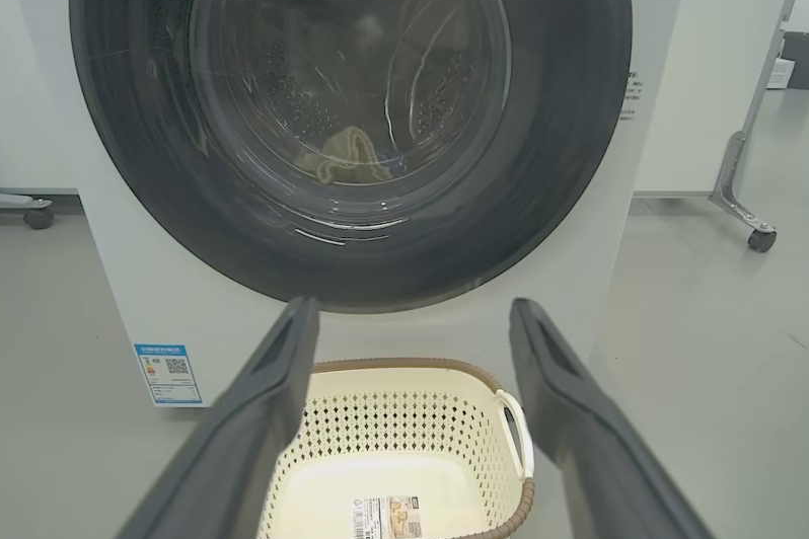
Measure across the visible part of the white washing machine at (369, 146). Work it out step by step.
Real size ≈ 57.9 cm
Edges: (65, 146), (642, 146)
Size in pixels = 642 - 65 = 577 px
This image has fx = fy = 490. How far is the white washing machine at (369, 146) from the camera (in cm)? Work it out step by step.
Distance from the camera = focal length * real size / size in pixels = 490 * 57.9 / 577 = 49.2 cm
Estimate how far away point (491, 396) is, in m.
0.566
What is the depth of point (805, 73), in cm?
302.2
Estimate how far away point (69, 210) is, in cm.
131.5
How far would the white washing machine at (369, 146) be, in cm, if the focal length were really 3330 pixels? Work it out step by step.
Distance from the camera = focal length * real size / size in pixels = 3330 * 57.9 / 577 = 334.2 cm
